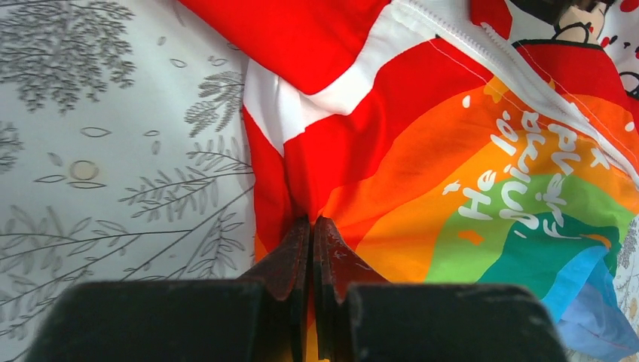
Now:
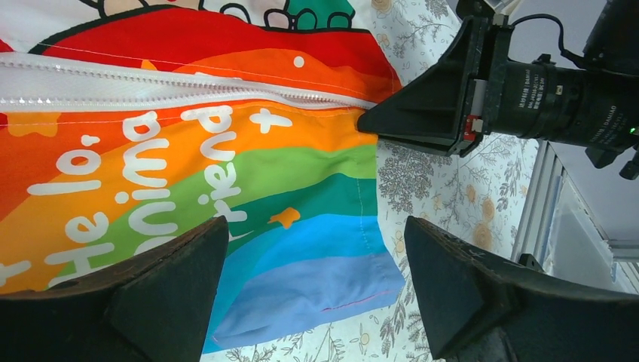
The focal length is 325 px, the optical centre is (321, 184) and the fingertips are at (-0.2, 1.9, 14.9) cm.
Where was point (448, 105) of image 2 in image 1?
out of view
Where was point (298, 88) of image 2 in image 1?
[613, 146]
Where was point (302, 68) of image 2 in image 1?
[628, 132]
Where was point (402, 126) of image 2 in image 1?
out of view
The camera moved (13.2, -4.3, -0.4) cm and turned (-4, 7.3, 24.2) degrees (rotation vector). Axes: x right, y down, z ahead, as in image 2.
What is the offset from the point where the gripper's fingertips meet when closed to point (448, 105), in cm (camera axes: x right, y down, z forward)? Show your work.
Same point in image 1: out of view, so can't triangulate
Depth ~ 25.3 cm
Right of the camera = (x - centre x) * depth / focal length = (448 - 321) * 25.3 / 325 = 9.9 cm
Down from the camera = (y - centre y) * depth / focal length = (105 - 184) * 25.3 / 325 = -6.1 cm
Offset = (right, down, depth) - fingertips = (9.9, -6.1, 25.3) - (-0.2, 1.9, 14.9) = (10.1, -8.0, 10.4) cm
If I closed now, would that point be between the fingertips? no
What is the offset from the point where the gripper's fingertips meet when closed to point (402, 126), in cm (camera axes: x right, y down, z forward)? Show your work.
Same point in image 1: out of view, so can't triangulate
Depth ~ 26.2 cm
Right of the camera = (x - centre x) * depth / focal length = (402 - 321) * 26.2 / 325 = 6.5 cm
Down from the camera = (y - centre y) * depth / focal length = (126 - 184) * 26.2 / 325 = -4.7 cm
Offset = (right, down, depth) - fingertips = (6.5, -4.7, 26.2) - (-0.2, 1.9, 14.9) = (6.7, -6.6, 11.3) cm
If I closed now, would that point be between the fingertips? no
